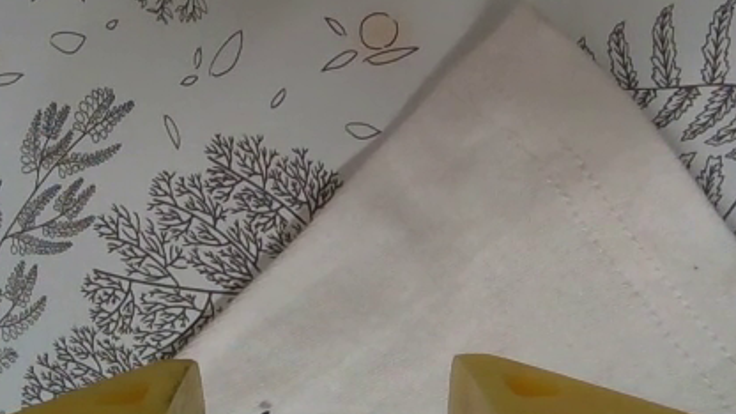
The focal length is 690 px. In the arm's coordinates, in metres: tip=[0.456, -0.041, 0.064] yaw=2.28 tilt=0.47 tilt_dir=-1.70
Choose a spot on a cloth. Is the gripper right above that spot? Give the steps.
Cloth: pixel (528, 223)
Spot straight below the gripper: (399, 281)
Gap right in the picture ≈ 0.024 m
Gap up in the picture ≈ 0.012 m
Picture right, in the arm's axes = (cos(yaw), sin(yaw)) = (cos(2.28), sin(2.28)) = (-0.651, 0.759)
Picture up, in the arm's axes = (-sin(yaw), cos(yaw)) = (-0.759, -0.651)
Move = gap right × picture right + gap up × picture up = 0.024 × (-0.651, 0.759) + 0.012 × (-0.759, -0.651) = (-0.025, 0.010) m
Goal = tip + move = (0.456, -0.041) + (-0.025, 0.010) = (0.431, -0.031) m
Length of the move = √((-0.025)² + 0.010²) = 0.027 m
Lined up (within 0.02 m)? 0.027 ≥ 0.02, so no
